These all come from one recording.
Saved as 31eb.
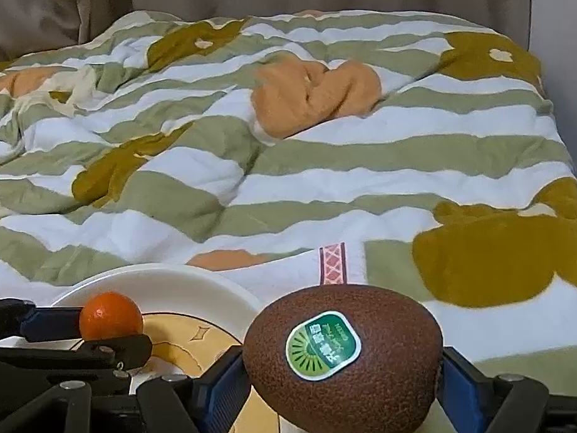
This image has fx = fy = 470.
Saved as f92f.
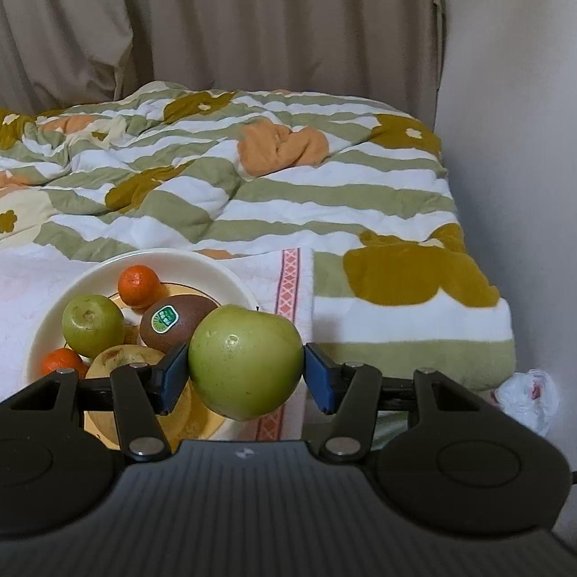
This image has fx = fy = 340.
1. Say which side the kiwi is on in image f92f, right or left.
left
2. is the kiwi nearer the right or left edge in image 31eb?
right
